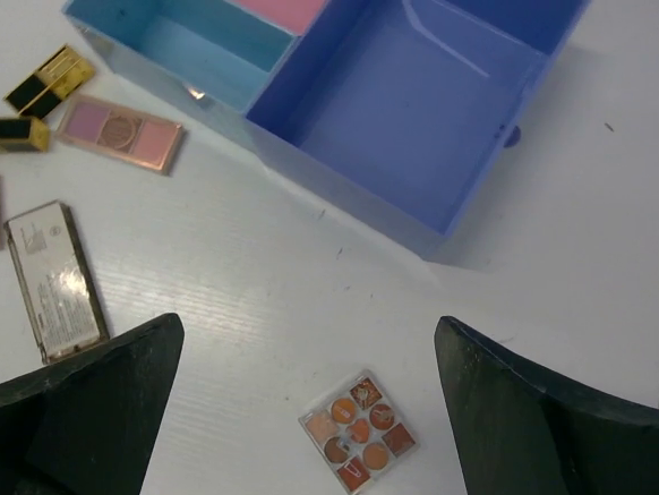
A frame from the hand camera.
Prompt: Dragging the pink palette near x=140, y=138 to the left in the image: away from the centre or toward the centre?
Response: Away from the centre

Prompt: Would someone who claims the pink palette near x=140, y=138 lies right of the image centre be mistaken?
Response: Yes

